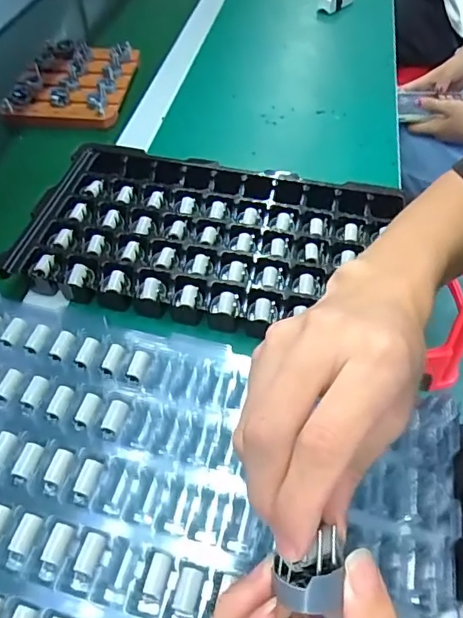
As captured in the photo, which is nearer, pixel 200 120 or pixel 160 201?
pixel 160 201

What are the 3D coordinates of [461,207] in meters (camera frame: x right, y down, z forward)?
(0.159, -0.070, 0.345)

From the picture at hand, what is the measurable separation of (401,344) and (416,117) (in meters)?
0.685

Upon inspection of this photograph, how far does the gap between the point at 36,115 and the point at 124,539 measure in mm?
551

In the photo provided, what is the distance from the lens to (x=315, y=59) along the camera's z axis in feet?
2.745

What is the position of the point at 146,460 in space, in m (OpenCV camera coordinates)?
(-0.054, 0.096, 0.315)

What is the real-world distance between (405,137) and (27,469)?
28.54 inches

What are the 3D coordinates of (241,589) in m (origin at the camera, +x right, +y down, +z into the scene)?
(0.004, 0.108, 0.190)

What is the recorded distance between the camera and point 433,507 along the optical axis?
12.22 inches

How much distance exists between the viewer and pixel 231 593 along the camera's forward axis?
19.0cm

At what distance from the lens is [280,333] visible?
0.212m

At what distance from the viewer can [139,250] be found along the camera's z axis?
1.490 feet

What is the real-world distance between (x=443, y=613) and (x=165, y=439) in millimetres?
189

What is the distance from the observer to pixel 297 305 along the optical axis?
0.419m

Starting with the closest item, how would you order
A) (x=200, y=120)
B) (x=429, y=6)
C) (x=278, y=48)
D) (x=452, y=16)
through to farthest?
(x=200, y=120) → (x=278, y=48) → (x=452, y=16) → (x=429, y=6)

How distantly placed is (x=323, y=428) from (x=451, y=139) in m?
0.741

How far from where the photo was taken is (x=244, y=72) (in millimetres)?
725

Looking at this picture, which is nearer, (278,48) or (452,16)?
(278,48)

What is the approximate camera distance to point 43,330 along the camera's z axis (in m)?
0.371

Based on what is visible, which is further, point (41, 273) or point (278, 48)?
point (278, 48)

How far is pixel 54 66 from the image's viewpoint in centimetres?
71.7

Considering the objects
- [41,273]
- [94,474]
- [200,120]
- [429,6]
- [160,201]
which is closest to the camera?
[94,474]

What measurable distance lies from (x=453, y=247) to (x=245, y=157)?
524 millimetres
